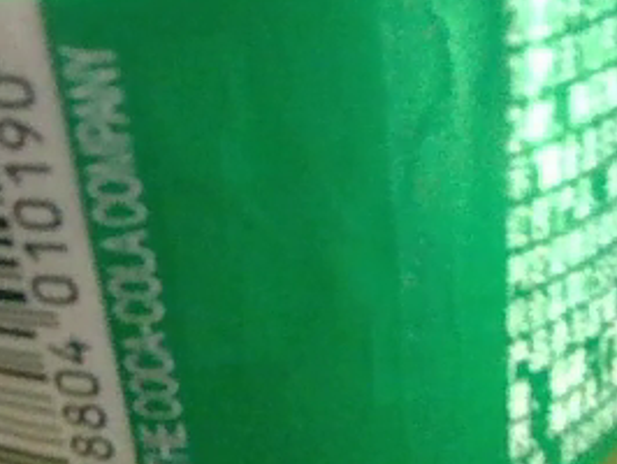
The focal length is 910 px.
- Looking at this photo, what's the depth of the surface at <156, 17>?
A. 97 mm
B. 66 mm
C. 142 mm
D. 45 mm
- D. 45 mm
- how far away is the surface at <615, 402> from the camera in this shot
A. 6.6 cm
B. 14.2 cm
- A. 6.6 cm
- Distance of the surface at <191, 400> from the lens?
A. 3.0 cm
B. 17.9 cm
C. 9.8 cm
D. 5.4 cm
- D. 5.4 cm
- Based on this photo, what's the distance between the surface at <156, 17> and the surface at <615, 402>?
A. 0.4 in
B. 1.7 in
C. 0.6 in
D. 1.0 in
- B. 1.7 in
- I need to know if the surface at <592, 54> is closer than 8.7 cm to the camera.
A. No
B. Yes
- B. Yes
